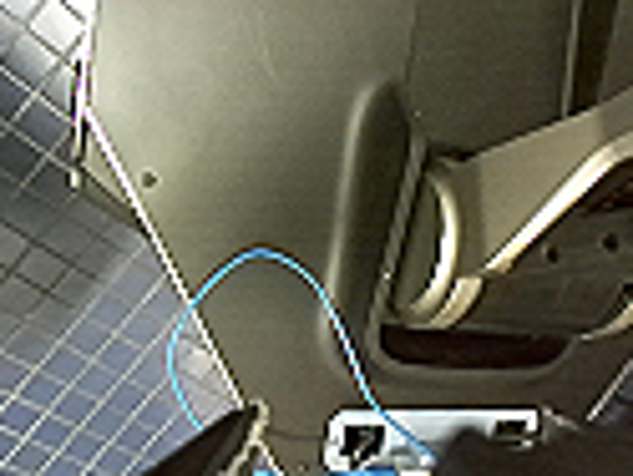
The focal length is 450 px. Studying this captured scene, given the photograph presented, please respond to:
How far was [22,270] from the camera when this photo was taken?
1.927 ft

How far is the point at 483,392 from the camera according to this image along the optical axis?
1.402 feet

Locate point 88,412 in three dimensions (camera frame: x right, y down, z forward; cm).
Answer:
(-34.0, 26.1, 66.4)

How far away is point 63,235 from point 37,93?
176 millimetres

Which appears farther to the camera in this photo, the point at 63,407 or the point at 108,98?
the point at 63,407

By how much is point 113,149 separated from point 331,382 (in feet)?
0.800

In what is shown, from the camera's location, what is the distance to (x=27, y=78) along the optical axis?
1.749ft

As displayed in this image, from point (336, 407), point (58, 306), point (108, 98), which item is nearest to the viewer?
point (108, 98)

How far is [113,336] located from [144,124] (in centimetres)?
44.2

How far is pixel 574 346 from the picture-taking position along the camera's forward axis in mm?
418

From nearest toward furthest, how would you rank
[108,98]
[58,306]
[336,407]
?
[108,98], [336,407], [58,306]

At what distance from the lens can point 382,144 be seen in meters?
0.337

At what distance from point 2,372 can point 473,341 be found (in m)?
0.617

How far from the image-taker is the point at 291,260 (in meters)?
0.347

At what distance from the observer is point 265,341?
0.352 m

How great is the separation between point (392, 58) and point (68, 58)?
40.7 centimetres

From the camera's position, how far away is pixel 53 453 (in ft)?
2.182

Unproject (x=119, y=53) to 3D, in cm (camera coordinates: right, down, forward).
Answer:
(-12.7, -11.9, 29.4)

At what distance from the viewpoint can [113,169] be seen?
12.04 inches

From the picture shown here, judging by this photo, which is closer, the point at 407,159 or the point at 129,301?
the point at 407,159

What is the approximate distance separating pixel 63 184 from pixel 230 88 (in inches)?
14.42

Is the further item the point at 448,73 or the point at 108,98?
the point at 448,73

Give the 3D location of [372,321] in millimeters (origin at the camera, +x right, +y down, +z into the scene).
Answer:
(42, 64, 345)
